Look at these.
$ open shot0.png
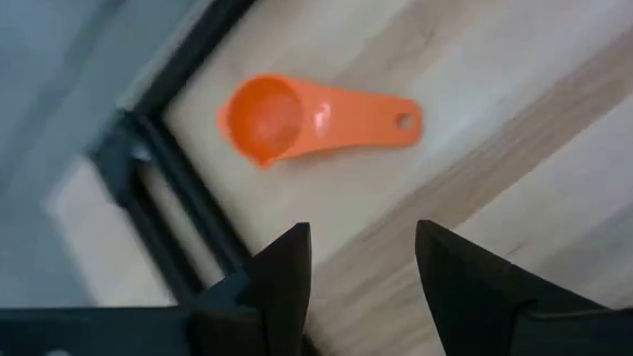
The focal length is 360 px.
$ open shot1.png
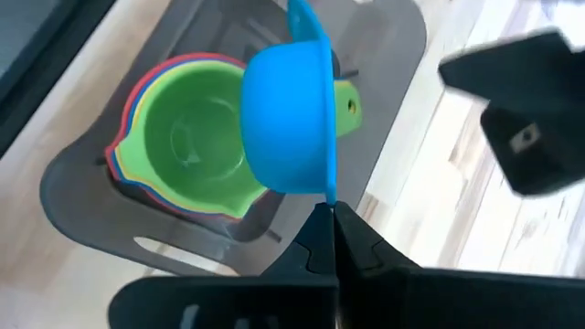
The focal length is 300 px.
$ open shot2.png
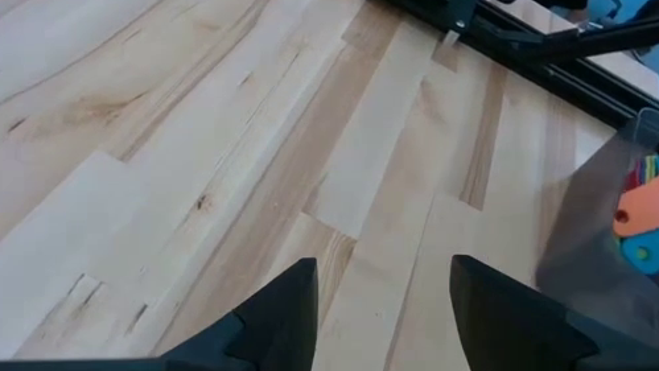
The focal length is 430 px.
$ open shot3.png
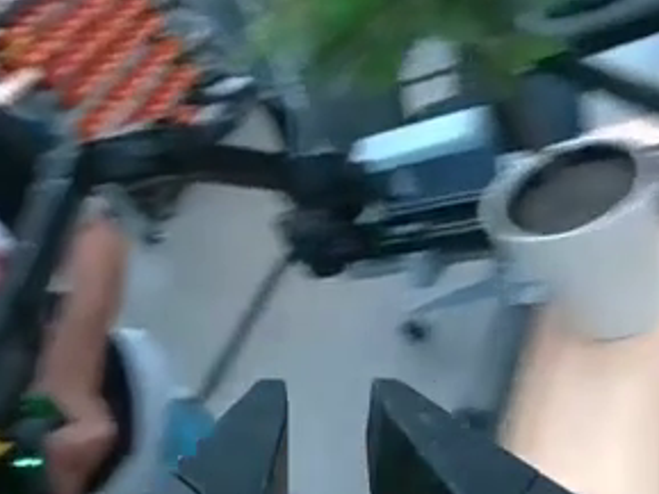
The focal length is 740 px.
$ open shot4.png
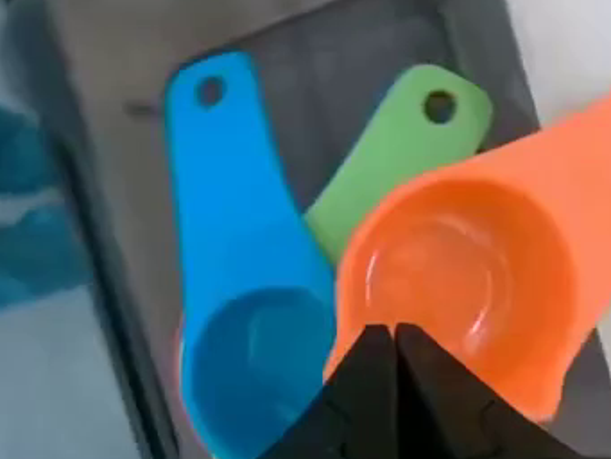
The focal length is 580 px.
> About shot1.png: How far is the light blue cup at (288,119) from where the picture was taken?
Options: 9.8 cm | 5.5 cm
9.8 cm
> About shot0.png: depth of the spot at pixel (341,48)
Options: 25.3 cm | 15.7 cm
25.3 cm
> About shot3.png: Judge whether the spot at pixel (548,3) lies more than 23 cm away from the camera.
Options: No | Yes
Yes
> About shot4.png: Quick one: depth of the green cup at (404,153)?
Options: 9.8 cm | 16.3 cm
16.3 cm
